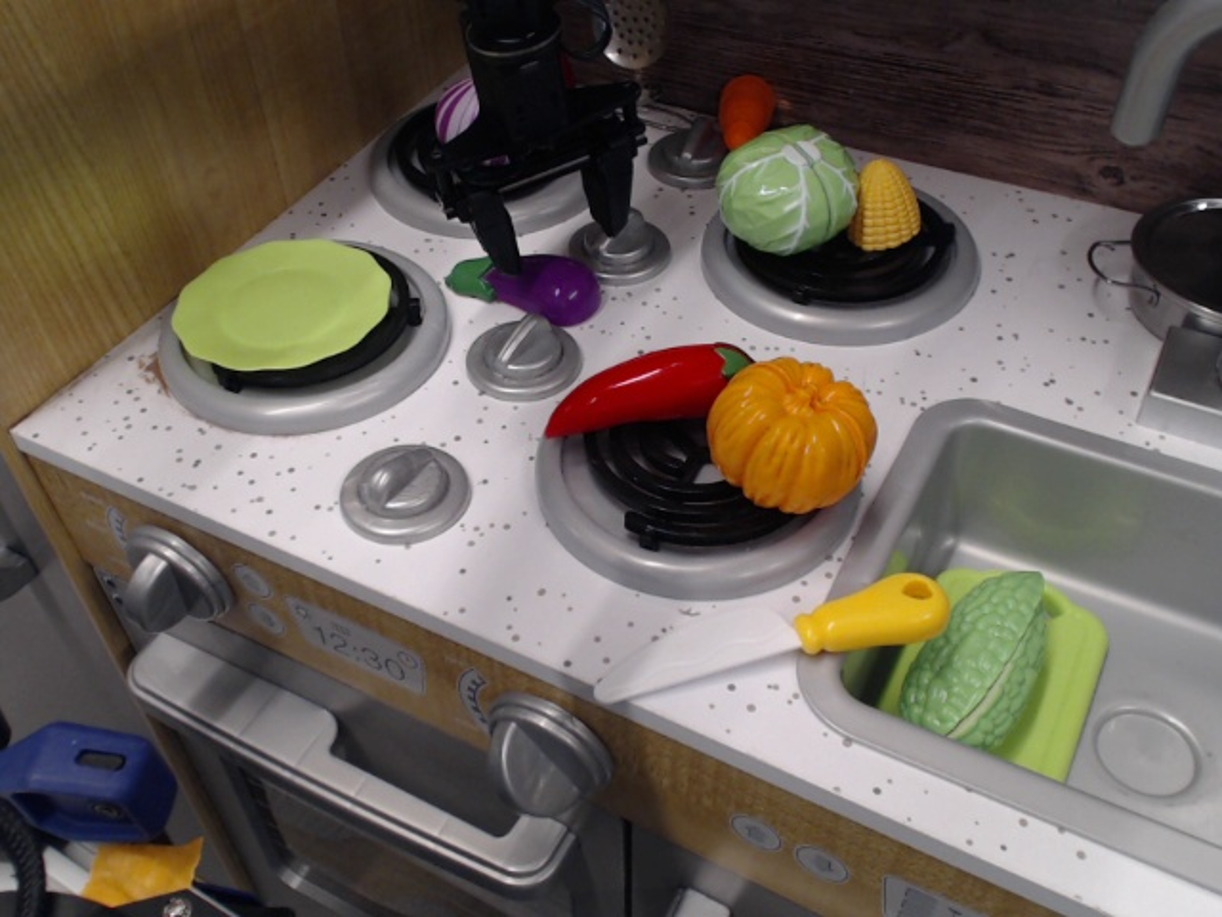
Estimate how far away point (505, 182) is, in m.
0.52
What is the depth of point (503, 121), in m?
0.50
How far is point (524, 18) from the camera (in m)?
0.46
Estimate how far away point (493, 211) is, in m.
0.52
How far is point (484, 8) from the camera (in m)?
0.46
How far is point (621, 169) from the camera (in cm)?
53.4
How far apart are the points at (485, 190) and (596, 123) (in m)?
0.06
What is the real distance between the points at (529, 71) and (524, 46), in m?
0.01
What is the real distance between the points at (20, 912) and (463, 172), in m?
0.35
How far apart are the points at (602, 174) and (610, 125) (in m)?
0.02
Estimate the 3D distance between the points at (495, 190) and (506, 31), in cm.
7.2
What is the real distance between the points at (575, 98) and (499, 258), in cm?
8.0
